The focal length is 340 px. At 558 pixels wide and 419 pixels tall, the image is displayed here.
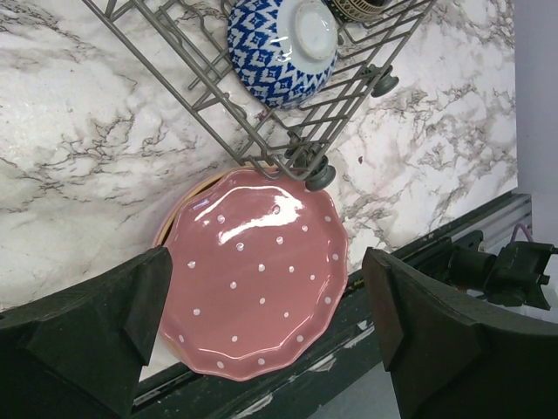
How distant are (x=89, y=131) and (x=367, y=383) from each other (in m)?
0.459

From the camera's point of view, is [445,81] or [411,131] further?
[445,81]

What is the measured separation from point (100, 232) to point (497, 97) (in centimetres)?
68.5

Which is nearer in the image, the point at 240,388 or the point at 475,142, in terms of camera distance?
the point at 240,388

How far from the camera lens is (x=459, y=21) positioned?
0.531 metres

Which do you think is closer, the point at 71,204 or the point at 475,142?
the point at 71,204

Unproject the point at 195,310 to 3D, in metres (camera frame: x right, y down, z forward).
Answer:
(-0.075, 0.084, 0.296)

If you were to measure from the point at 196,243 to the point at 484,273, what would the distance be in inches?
17.40

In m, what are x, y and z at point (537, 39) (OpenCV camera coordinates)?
(0.476, -0.323, 0.630)

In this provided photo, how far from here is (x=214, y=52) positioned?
312mm

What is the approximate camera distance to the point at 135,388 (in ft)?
0.382

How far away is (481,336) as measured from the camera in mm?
65

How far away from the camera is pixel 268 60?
0.967 feet

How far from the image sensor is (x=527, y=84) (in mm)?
659

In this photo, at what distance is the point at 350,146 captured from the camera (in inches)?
16.57

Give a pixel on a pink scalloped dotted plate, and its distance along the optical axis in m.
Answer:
[257,279], 0.324 m

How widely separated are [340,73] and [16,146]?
1.067 feet

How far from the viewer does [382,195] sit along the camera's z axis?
1.520ft
